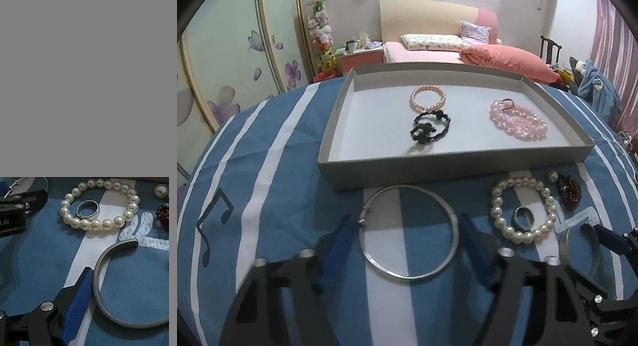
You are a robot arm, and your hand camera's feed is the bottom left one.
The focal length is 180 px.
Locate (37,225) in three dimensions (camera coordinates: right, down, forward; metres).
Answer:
(-0.047, -0.033, 0.174)

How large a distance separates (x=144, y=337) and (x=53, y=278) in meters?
0.079

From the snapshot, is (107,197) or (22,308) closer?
(22,308)

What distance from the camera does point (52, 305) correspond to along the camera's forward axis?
88 millimetres

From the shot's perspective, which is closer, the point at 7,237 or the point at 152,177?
the point at 152,177

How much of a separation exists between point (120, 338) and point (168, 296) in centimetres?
4.2

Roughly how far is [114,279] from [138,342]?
0.047 m

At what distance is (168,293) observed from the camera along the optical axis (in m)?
0.112

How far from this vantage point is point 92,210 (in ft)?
0.533

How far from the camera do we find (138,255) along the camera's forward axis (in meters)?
0.130

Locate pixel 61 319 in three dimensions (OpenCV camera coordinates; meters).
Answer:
(-0.012, 0.028, 0.085)

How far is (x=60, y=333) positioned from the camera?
0.077 meters

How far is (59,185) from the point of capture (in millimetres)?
193

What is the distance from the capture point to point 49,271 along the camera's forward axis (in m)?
0.147

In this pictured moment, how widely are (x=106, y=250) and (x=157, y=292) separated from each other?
0.048 metres

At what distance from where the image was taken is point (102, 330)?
0.115m

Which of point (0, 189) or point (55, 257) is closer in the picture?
point (55, 257)

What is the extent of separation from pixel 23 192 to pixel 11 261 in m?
0.063

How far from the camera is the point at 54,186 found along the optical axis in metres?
0.195

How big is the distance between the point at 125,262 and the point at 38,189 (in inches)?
5.53

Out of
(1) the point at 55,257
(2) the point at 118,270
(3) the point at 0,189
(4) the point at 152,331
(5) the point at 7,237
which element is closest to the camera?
(4) the point at 152,331

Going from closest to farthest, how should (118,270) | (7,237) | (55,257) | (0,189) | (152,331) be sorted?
(152,331), (118,270), (55,257), (7,237), (0,189)

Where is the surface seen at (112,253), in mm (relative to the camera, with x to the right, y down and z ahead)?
(21, -6, 136)
